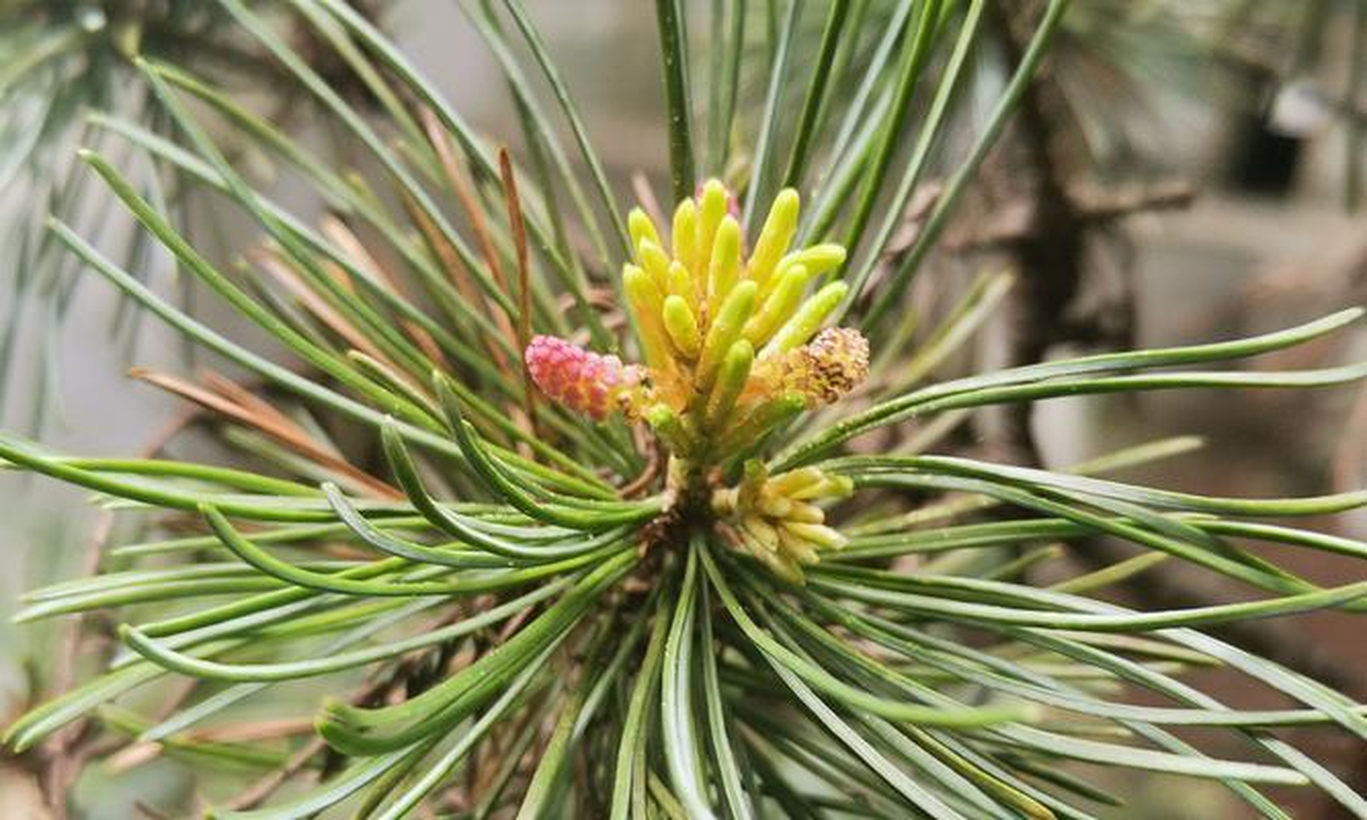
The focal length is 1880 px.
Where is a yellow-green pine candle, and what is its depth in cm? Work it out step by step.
Location: (724, 333)
Edges: (697, 388), (749, 281)
Size in pixels = √((749 − 697)² + (388 − 281)²) = 119 px
True size ≈ 1.2 cm
Depth = focal length × true size ÷ size in pixels = 1880 × 1.2 ÷ 119 = 19.0 cm
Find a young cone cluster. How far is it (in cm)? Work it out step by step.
Location: (724, 361)
Edges: (679, 206), (790, 579)
Size in pixels = √((790 − 679)² + (579 − 206)²) = 389 px
True size ≈ 4.1 cm
Depth = focal length × true size ÷ size in pixels = 1880 × 4.1 ÷ 389 = 19.8 cm
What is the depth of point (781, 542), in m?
0.202
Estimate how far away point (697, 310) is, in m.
0.198
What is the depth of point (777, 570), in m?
0.201
